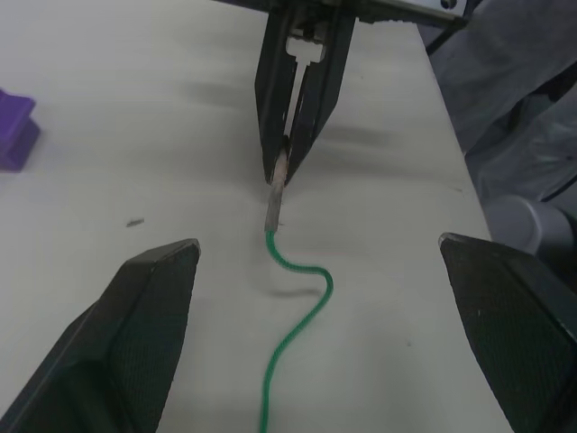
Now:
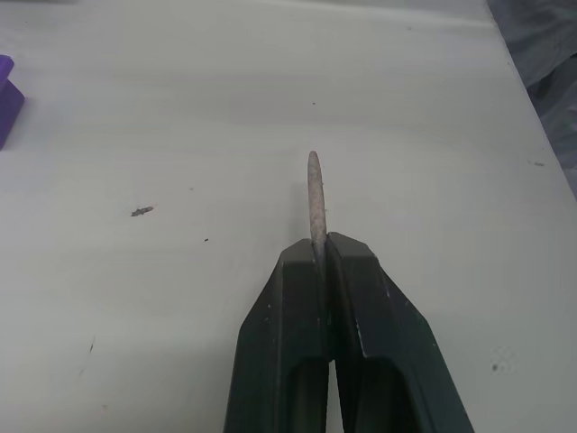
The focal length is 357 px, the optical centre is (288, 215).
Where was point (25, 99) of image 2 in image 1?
[41, 131]
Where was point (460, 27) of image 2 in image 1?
[405, 77]
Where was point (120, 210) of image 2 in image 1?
[117, 222]
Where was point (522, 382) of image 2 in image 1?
[427, 355]
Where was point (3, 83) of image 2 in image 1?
[25, 120]
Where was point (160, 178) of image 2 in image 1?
[150, 196]
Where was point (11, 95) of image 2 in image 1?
[30, 127]
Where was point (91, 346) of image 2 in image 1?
hidden
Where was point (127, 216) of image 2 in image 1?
[123, 227]
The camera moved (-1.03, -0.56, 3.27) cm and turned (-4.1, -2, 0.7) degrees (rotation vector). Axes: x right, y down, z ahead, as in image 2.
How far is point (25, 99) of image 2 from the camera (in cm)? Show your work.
Same point in image 1: (41, 131)
Lens distortion: small
Without the rotation = (41, 131) rotated by (4.1, 2, -0.7) degrees = (53, 109)
Parallax in x = 53 - 25 = 28 px
Pixels from centre = 53 - 288 = -235 px
Depth = (focal length * move right - pixels from centre * move ahead) / parallax = (357 * (-1.03) - (-235) * 3.27) / 28 = (-367.71 - (-768.45)) / 28 = 400.74 / 28 = 14.3 cm
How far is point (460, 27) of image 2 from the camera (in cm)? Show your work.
Same point in image 1: (405, 77)
Lens distortion: small
Without the rotation = (405, 77) rotated by (4.1, 2, -0.7) degrees = (421, 43)
Parallax in x = 421 - 460 = -39 px
Pixels from centre = 421 - 288 = 133 px
Depth = (focal length * move right - pixels from centre * move ahead) / parallax = (357 * (-1.03) - 133 * 3.27) / (-39) = (-367.71 - 434.91) / (-39) = -802.62 / (-39) = 20.6 cm
